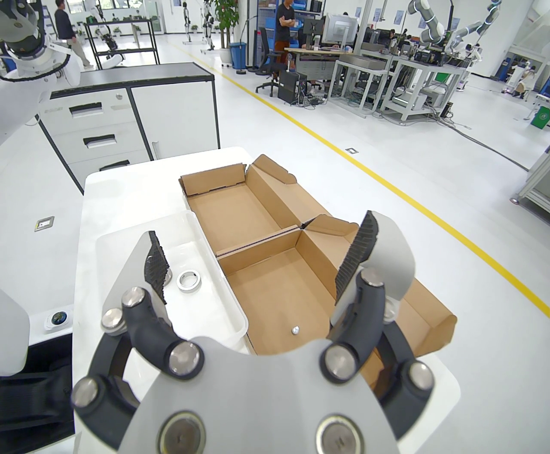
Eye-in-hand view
What's the z-distance of point (134, 96) from the camera? (in m) Number only.
Answer:
0.89
Find the distance between point (391, 59) and the camera. (in m) Number only.
Answer:
3.04
Tell me if point (355, 209) is beyond 0.8 meters from the camera. Return a boolean.
Answer:
True
Is point (336, 145) set back farther from the camera than point (199, 192)? Return a boolean.
Answer:
True
Which one is deeper in the image, point (465, 179) or point (326, 241)?
Answer:
point (465, 179)
What is the Euclidean distance between point (336, 145) and point (199, 192)? (in m) Number only.
Answer:
2.26
